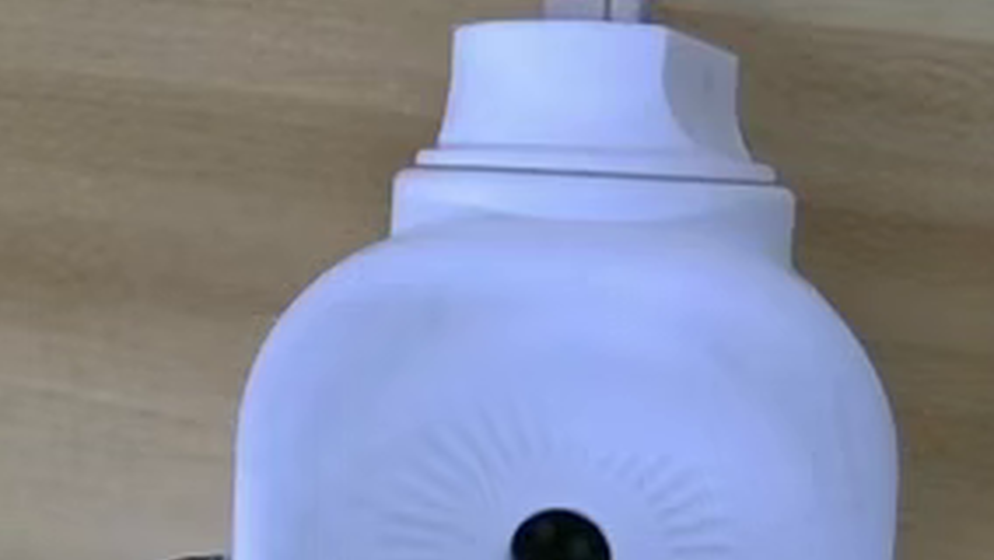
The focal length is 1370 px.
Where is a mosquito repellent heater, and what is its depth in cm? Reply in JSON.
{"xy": [568, 453], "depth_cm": 10.0}
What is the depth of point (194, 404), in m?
0.148
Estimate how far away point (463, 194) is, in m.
0.106
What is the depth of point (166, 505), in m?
0.151
